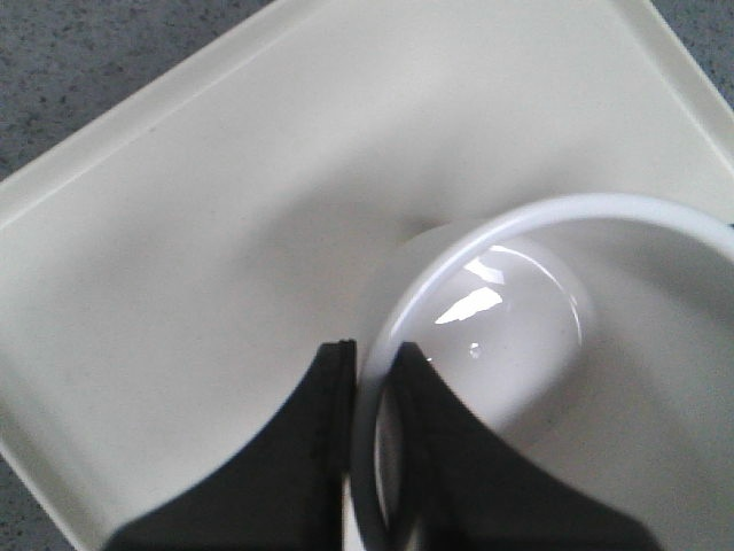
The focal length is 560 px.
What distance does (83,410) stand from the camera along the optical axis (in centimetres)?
20.8

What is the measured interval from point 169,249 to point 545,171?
15.8 centimetres

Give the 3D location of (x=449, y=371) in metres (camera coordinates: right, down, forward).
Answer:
(0.028, 0.042, 0.194)

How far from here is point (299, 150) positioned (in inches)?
8.99

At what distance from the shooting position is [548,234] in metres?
0.161

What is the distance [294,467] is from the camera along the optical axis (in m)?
0.072

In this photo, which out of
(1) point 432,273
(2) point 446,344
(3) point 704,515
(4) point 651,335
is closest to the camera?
(1) point 432,273

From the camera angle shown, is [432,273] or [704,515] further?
[704,515]

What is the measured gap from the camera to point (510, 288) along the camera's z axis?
0.191 m

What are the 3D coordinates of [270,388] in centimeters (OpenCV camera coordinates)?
(-3.8, 5.3, 21.8)

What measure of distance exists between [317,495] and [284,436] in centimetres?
1.7

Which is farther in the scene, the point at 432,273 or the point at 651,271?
the point at 651,271

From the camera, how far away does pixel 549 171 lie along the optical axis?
0.243 m

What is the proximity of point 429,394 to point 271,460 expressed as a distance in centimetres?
3.1

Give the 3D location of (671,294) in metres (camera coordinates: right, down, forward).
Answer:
(0.078, 0.011, 0.146)

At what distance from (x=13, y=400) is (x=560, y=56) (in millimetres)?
257

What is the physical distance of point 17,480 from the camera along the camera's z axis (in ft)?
0.668

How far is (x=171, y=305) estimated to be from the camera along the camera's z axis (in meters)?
0.216

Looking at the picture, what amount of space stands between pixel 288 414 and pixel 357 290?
5.46 inches

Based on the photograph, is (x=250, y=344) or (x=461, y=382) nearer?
(x=461, y=382)

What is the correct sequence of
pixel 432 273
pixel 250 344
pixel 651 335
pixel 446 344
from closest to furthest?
pixel 432 273 < pixel 651 335 < pixel 446 344 < pixel 250 344

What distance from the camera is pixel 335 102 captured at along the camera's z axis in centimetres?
23.2

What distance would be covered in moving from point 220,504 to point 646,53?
0.264m
